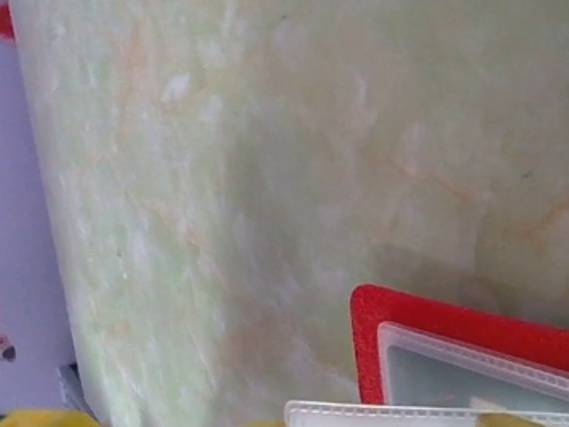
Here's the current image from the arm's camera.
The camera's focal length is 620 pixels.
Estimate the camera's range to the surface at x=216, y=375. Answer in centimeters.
26 cm
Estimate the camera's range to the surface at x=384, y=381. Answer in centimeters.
13 cm
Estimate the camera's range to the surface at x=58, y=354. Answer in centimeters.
63 cm
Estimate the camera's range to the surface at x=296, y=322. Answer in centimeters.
19 cm
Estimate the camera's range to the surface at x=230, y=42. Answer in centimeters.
19 cm
